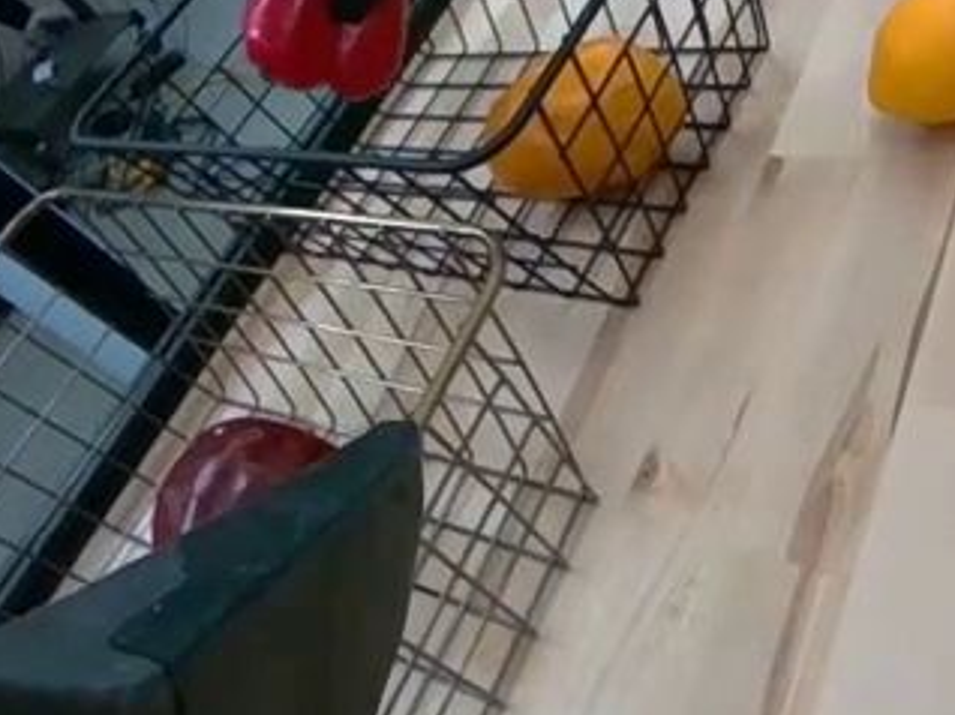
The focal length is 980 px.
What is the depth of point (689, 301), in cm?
39.6
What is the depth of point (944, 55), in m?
0.360
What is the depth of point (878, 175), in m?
0.393
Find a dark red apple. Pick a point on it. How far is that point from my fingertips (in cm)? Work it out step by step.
Where the fingertips would meet: pixel (705, 461), depth ≈ 11.0 cm
Dark red apple: pixel (250, 452), depth ≈ 35.0 cm
Ahead = object depth − fingertip depth = 35.0 − 11.0 = 24.0 cm
Right of the fingertips ≈ -14.1 cm
Down from the fingertips ≈ 3.9 cm
Total distance = √(ahead² + right² + down²) = √(24.0² + (-14.1)² + 3.9²) = 28.1 cm
